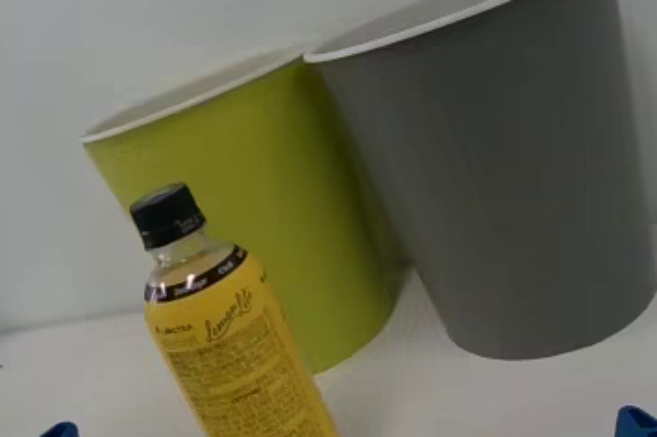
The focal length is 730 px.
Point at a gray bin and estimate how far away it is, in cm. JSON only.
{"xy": [508, 147], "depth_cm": 41.1}
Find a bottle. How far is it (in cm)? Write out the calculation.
Position in the image: (226, 341)
Endpoints: (185, 398), (293, 344)
Size in the image = √((293 − 185)² + (398 − 344)²) = 121 px
Physical size ≈ 5.9 cm
Depth = focal length × physical size / size in the image = 730 × 5.9 / 121 = 35.6 cm
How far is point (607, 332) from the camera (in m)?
0.467
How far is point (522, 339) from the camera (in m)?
0.473
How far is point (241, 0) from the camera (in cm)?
61.5
